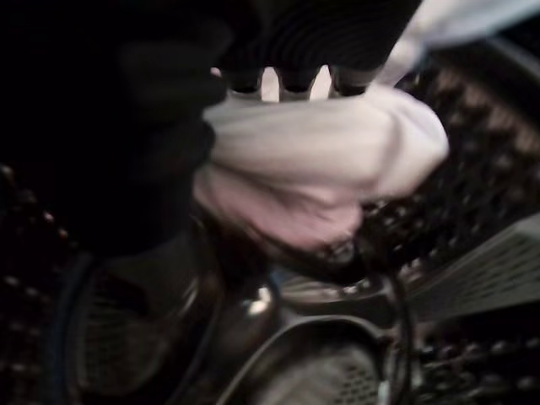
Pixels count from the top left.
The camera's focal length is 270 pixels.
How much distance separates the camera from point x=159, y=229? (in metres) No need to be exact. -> 0.07
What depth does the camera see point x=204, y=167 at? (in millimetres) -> 136
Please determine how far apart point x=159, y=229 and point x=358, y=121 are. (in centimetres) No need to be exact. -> 9
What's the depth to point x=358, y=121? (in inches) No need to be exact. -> 4
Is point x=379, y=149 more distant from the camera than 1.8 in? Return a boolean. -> true
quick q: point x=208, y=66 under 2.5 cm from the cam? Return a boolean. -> false
